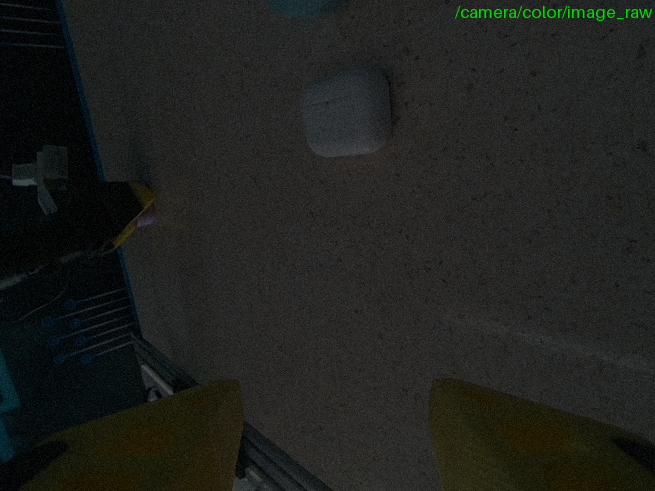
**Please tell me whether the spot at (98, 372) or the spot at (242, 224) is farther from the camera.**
the spot at (98, 372)

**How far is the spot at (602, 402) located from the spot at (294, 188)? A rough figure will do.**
9 inches

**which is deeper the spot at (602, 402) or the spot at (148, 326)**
the spot at (148, 326)

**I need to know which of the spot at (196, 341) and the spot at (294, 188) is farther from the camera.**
the spot at (196, 341)

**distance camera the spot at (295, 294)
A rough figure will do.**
13 inches

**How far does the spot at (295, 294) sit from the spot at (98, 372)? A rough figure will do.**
25 inches

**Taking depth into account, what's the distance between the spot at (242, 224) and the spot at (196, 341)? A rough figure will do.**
9 inches

